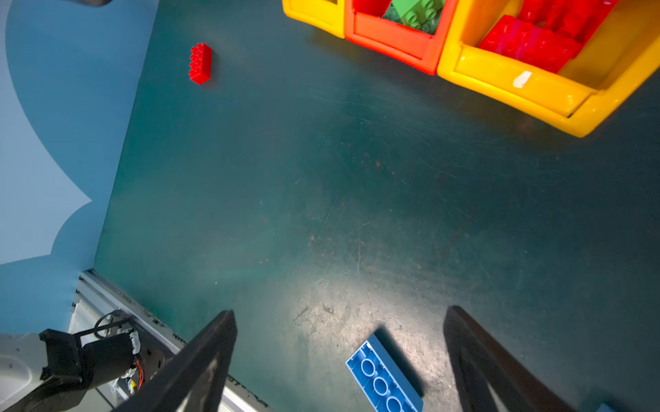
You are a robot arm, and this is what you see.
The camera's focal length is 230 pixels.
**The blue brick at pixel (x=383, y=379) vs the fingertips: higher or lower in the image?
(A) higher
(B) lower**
B

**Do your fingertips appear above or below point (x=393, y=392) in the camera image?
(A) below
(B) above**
B

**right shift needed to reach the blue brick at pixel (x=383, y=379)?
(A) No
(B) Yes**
B

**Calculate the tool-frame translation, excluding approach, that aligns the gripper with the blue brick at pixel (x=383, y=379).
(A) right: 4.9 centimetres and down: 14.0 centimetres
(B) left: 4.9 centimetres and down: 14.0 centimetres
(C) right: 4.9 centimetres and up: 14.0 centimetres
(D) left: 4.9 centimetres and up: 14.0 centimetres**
A

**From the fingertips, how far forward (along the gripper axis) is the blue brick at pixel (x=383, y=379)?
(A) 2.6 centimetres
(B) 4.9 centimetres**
B

